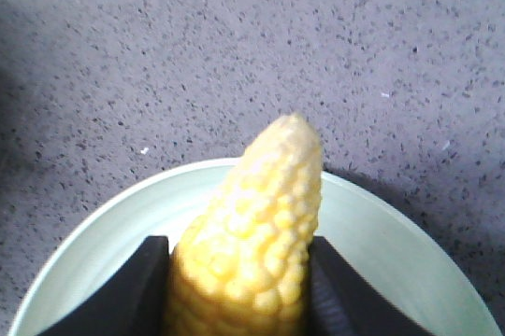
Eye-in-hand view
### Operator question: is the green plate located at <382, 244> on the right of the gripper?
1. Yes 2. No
1. Yes

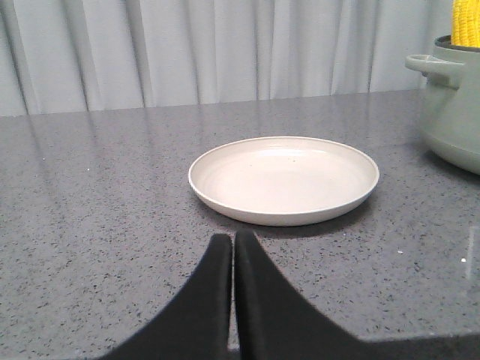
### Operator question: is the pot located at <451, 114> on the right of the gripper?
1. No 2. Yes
2. Yes

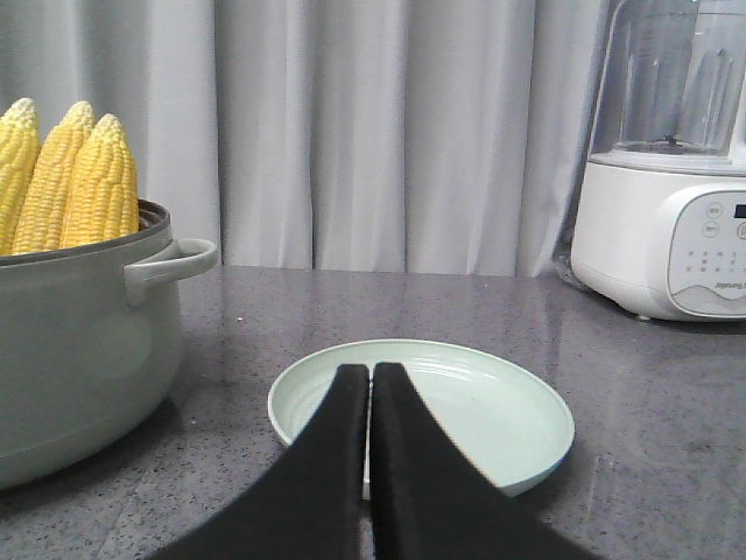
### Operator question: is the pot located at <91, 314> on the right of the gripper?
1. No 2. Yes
1. No

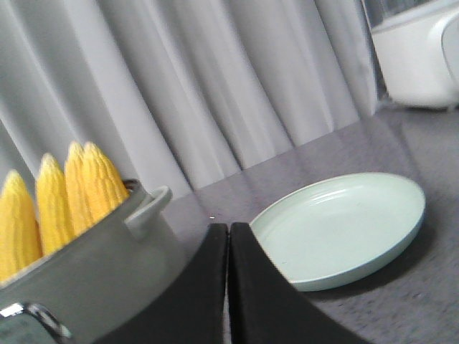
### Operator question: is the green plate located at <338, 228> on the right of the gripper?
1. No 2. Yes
2. Yes

